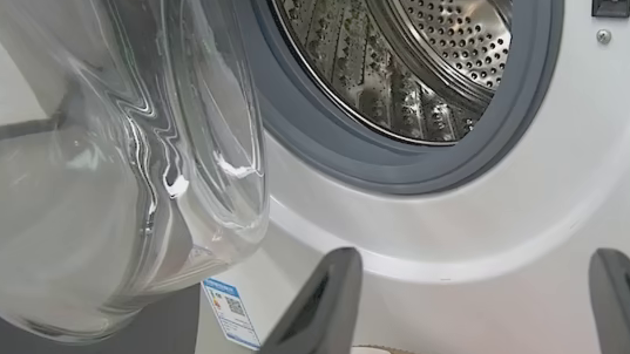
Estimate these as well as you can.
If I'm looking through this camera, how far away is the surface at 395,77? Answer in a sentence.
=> From the viewpoint of this photo, the surface at 395,77 is 33.1 in away.
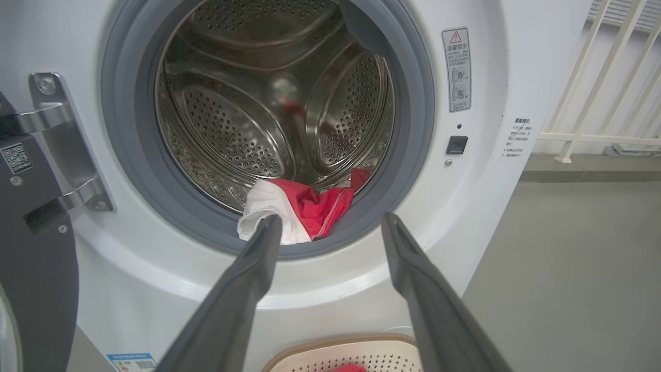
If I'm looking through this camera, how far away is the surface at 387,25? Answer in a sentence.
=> From the viewpoint of this photo, the surface at 387,25 is 9.1 in away.
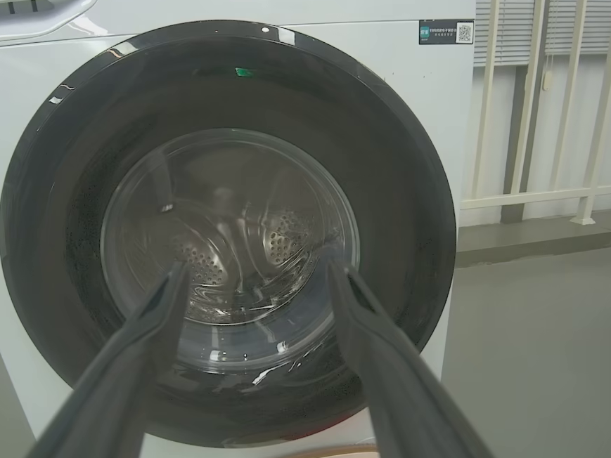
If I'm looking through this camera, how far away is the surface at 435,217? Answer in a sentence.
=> From the viewpoint of this photo, the surface at 435,217 is 16.0 in away.
